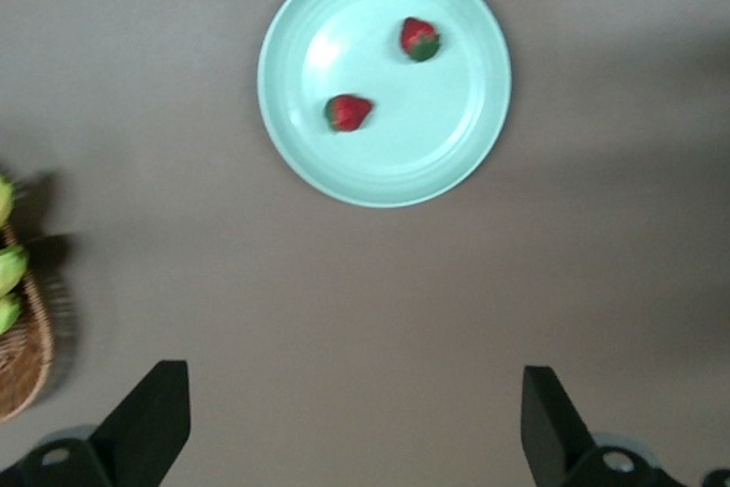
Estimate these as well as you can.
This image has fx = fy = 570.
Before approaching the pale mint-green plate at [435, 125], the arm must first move two inches to the right and three inches up.
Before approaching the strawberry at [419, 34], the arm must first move one inch to the right and six inches up.
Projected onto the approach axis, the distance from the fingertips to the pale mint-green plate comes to twelve inches.
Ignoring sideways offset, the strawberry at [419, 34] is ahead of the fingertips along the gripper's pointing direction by eleven inches.
